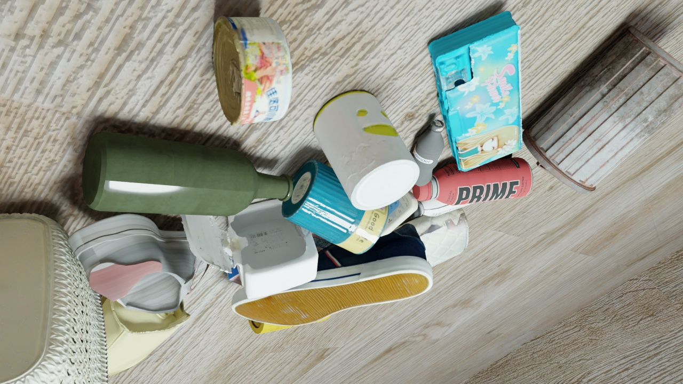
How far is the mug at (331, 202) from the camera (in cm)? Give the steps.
Edge pixels: (292, 179), (384, 229)
True size ≈ 12.7 cm
Apparent size = sqrt((384 - 292)^2 + (229 - 179)^2) = 105 px
Focal length ≈ 490 px
Distance from the camera = focal length * true size / apparent size = 490 * 12.7 / 105 = 59.3 cm
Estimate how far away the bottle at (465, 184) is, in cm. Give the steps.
Edge pixels: (412, 189), (532, 175)
True size ≈ 18.1 cm
Apparent size = sqrt((532 - 412)^2 + (189 - 175)^2) = 121 px
Distance from the camera = focal length * true size / apparent size = 490 * 18.1 / 121 = 73.3 cm
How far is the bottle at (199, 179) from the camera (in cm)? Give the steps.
Edge pixels: (82, 169), (291, 185)
True size ≈ 21.2 cm
Apparent size = sqrt((291 - 82)^2 + (185 - 169)^2) = 210 px
Distance from the camera = focal length * true size / apparent size = 490 * 21.2 / 210 = 49.5 cm
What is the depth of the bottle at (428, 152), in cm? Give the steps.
Edge pixels: (442, 120), (415, 184)
True size ≈ 9.3 cm
Apparent size = sqrt((442 - 415)^2 + (184 - 120)^2) = 69 px
Distance from the camera = focal length * true size / apparent size = 490 * 9.3 / 69 = 66.0 cm
